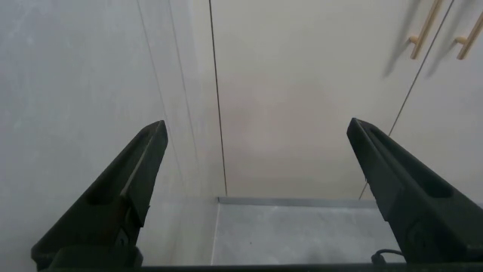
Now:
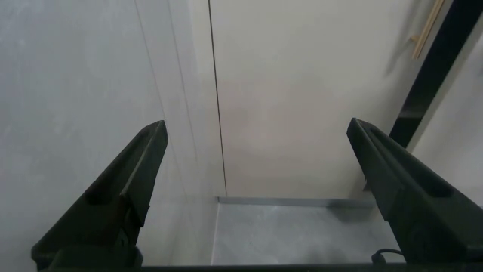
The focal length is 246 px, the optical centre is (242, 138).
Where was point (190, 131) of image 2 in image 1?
[191, 131]
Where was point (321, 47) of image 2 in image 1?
[321, 47]
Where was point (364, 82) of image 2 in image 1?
[363, 83]
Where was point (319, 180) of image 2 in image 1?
[319, 181]
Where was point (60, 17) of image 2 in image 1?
[65, 18]
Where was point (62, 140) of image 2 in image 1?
[66, 138]
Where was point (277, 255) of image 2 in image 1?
[277, 256]
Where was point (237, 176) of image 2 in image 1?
[237, 176]
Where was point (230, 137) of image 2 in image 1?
[230, 138]
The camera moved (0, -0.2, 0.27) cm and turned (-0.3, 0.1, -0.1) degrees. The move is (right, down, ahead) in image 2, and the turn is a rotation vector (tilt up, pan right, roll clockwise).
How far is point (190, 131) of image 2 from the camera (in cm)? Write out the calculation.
Same point in image 1: (191, 131)
Lens distortion: small
Without the rotation = (191, 131) rotated by (0.3, -0.1, 0.1) degrees = (191, 130)
Parallax in x = 191 - 190 = 1 px, too small to triangulate
Estimated depth: about 40.8 cm
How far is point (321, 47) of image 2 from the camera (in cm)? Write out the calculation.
Same point in image 1: (321, 47)
Lens distortion: small
Without the rotation = (321, 47) rotated by (0.3, -0.1, 0.1) degrees = (321, 46)
Parallax in y = 46 - 47 = -1 px, too small to triangulate
Estimated depth: about 44.6 cm
